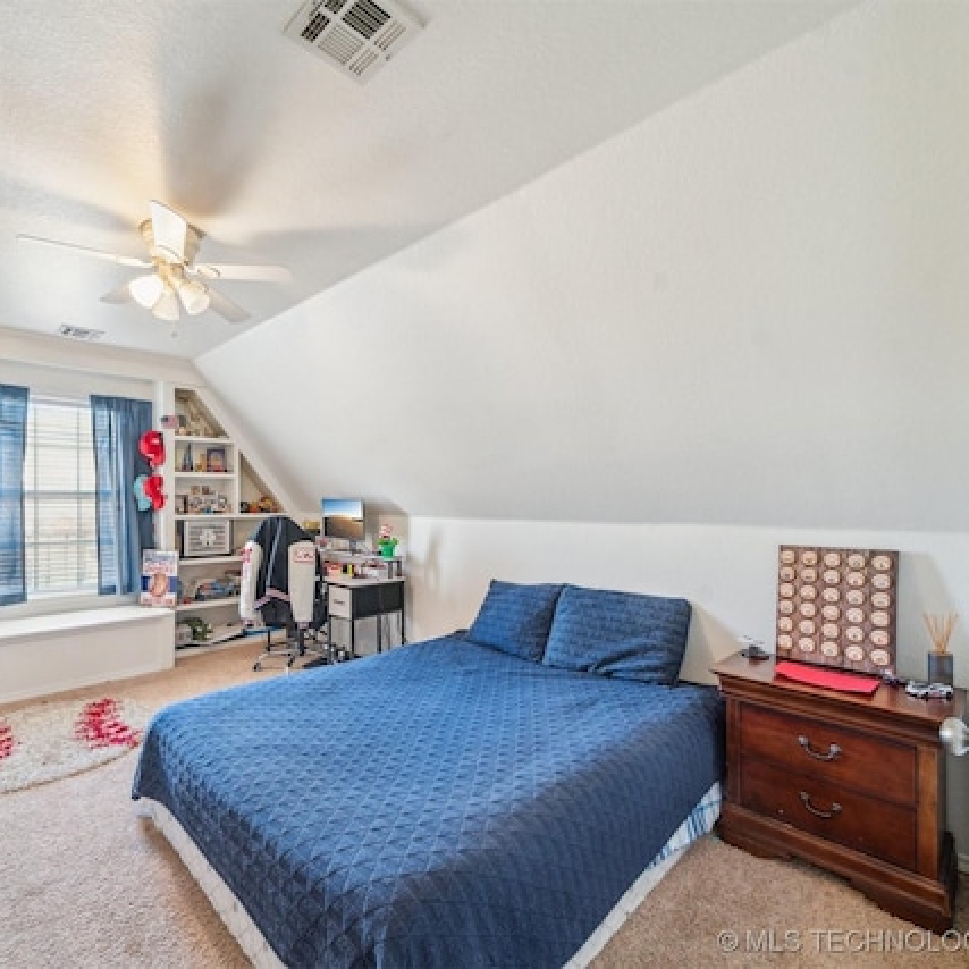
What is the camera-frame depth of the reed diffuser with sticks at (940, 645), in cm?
210.0
